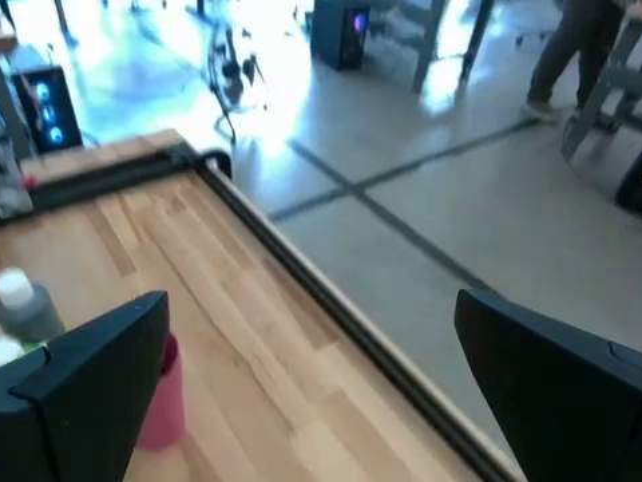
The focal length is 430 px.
Report the point-to-point distance between the surface at (166, 28) and the surface at (301, 240).
Answer: 306 cm
From where the camera sits, does the surface at (79, 451) lie nearer than the surface at (369, 374)? True or false?
Answer: true
how far the surface at (369, 374) from the surface at (380, 316)
Answer: 119 cm
depth from camera for the surface at (507, 383)
Answer: 9 cm
Which one is closer to the lens, the surface at (554, 154) or the surface at (301, 240), in this image?
Answer: the surface at (301, 240)
Is the surface at (380, 316) or the surface at (166, 28) the nearer one?
Answer: the surface at (380, 316)
